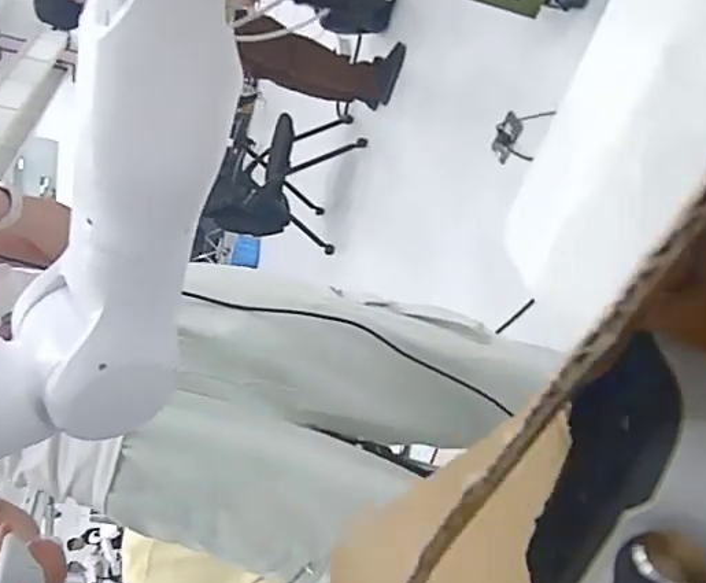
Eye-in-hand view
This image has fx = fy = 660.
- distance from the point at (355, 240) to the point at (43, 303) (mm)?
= 2466
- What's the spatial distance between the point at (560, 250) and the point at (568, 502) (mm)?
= 424
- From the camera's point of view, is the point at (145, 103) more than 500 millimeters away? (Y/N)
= N
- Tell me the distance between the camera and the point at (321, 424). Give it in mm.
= 769
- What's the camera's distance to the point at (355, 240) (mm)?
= 2869
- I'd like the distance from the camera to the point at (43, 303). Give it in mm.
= 420
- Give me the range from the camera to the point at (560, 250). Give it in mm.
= 497
